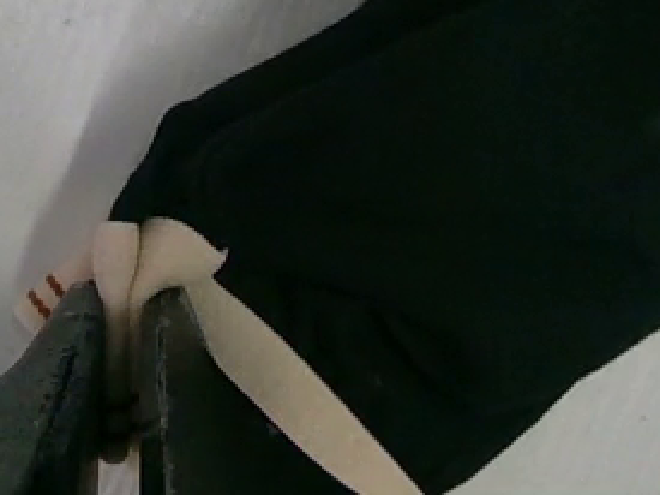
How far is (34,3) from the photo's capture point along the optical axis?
144mm

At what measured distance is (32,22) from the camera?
14.4 centimetres

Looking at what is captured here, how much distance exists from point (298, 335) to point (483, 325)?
3.1 cm

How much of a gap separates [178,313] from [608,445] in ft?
0.36

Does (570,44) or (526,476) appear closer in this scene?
(570,44)

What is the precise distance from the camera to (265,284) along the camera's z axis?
158 mm

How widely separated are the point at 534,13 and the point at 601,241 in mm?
42

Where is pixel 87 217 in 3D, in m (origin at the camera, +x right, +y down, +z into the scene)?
(-0.041, -0.005, 0.154)

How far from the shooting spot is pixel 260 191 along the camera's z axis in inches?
5.92

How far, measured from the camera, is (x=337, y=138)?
15.1 cm

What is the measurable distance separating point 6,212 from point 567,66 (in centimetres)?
9.5

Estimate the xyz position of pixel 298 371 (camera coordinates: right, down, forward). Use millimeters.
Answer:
(-6, 20, 162)

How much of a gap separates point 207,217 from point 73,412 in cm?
6.0

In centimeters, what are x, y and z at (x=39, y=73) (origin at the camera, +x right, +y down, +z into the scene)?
(-4.7, -2.8, 14.6)

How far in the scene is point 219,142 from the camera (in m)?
0.15

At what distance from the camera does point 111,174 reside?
154 millimetres

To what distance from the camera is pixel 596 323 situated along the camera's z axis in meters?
0.18

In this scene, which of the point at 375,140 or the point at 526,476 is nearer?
the point at 375,140

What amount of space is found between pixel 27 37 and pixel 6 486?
9.2 cm

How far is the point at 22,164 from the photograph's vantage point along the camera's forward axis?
0.486 ft
